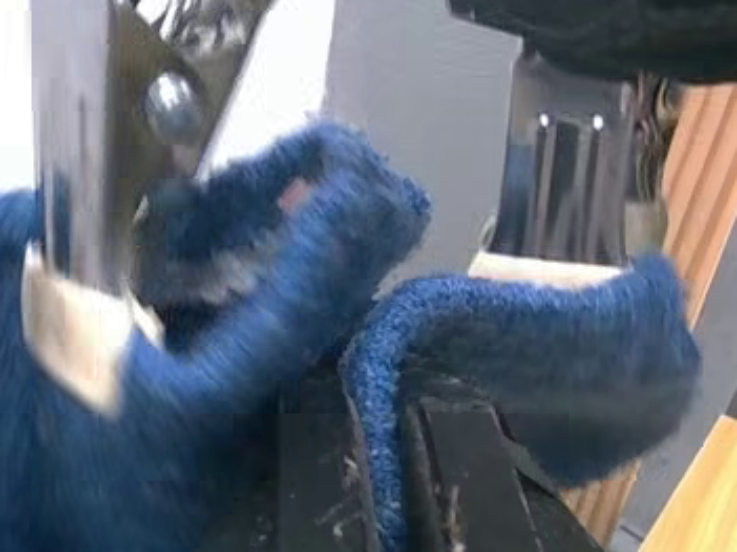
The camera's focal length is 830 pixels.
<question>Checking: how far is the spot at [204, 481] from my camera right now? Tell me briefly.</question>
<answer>Somewhere near 8.2 cm.</answer>
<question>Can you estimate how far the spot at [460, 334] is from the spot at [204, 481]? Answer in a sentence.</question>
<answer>I'd say 3.3 cm.</answer>
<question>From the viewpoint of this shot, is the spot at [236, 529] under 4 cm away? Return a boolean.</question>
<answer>False</answer>
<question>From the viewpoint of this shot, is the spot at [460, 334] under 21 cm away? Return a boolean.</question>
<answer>True</answer>
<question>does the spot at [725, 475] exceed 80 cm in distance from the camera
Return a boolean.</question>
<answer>False</answer>
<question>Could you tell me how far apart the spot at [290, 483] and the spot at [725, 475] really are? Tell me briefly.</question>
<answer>About 43.4 cm, straight-line.</answer>
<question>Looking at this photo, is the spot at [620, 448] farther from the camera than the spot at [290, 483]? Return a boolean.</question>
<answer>True</answer>
